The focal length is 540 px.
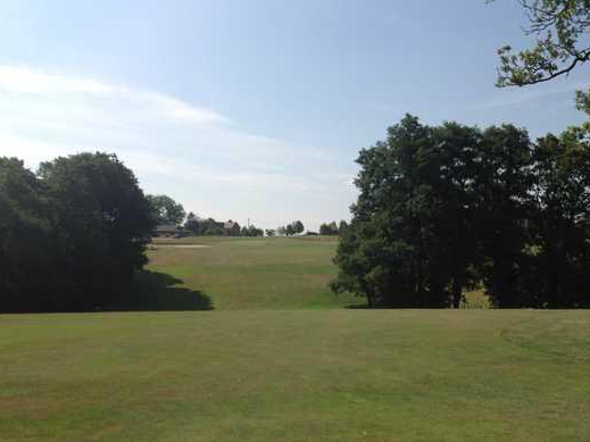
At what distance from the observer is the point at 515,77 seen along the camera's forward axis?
15577 mm

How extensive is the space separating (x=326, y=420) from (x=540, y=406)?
3.97m

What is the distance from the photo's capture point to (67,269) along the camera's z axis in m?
52.0

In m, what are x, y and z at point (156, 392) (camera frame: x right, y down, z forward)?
(-2.69, 3.34, 10.44)

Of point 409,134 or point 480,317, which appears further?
point 409,134

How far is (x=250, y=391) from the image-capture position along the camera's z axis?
1049 cm

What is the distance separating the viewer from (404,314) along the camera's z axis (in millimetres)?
25362

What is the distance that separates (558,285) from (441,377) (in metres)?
40.3

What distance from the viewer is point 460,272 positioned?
4729cm

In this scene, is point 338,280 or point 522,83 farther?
point 338,280

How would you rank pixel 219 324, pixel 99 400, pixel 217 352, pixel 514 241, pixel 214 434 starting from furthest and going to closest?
pixel 514 241 → pixel 219 324 → pixel 217 352 → pixel 99 400 → pixel 214 434

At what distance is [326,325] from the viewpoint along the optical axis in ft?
68.5

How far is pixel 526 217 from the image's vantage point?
47.3 metres

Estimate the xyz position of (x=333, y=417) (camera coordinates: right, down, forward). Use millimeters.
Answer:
(638, 3246, 8809)

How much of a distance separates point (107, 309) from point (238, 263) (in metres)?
27.7

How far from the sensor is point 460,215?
152 feet

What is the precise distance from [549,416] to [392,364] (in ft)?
15.2

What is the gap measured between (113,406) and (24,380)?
10.5 ft

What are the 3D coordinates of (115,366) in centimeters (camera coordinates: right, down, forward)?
(-433, 351, 1298)

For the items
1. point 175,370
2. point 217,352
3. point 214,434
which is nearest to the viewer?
point 214,434

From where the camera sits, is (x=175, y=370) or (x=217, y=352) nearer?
(x=175, y=370)

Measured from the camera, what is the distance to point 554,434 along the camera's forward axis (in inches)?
311

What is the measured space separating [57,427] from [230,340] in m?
8.97
